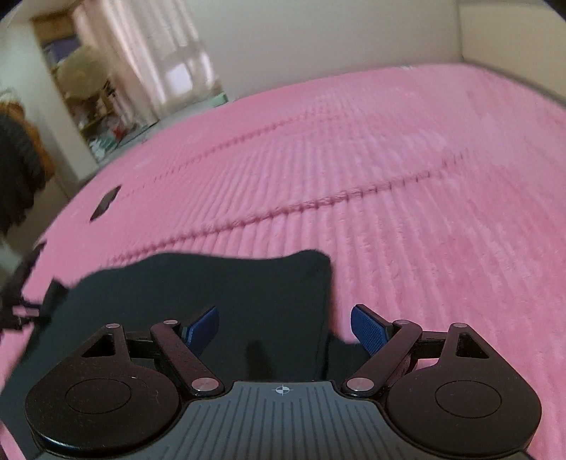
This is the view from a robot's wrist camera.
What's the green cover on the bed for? The cover is actually pink, and it looks like it's spread over the bed as bedding.
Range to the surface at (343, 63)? The camera sees the surface at (343, 63) at a depth of 38.4 inches.
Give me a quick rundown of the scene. It looks like a bedroom, with a large pink covered surface filling most of the view and a dark cloth lying on it near the gripper. A small dark object sits further off on the left. Behind it are pale walls, a light curtain and some blurry shelves or clutter.
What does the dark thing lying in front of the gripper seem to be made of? It looks like soft fabric.
